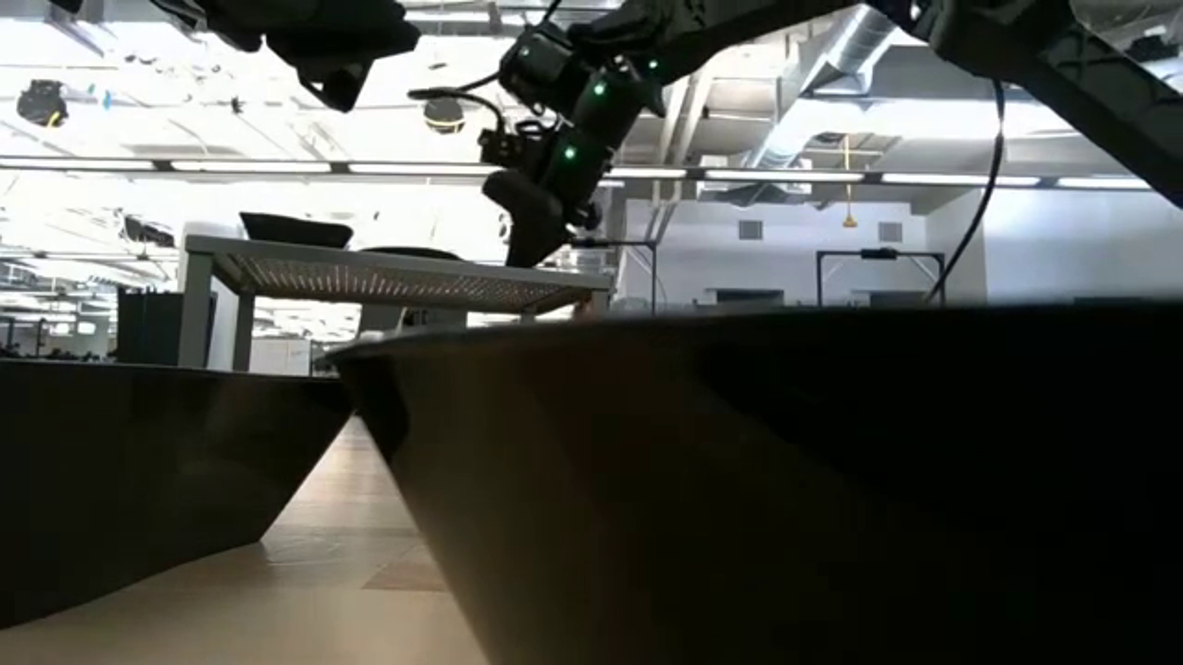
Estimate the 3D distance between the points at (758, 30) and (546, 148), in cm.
20.6
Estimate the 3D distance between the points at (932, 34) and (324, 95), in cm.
45.5
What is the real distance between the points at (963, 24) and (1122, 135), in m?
0.130
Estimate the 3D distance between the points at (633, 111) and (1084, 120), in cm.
33.0
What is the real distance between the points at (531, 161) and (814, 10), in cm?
26.5
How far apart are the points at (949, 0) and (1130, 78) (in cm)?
12.6
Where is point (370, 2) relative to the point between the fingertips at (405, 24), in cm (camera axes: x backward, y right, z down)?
1.3, -1.2, -0.4
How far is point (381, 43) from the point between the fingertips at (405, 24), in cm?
1.8
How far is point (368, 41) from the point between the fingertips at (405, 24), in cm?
2.5
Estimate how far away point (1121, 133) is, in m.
0.405
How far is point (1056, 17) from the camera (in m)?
0.410
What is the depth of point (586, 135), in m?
0.524
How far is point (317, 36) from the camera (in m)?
0.311
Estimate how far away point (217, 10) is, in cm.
29.8
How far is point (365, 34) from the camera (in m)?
0.303
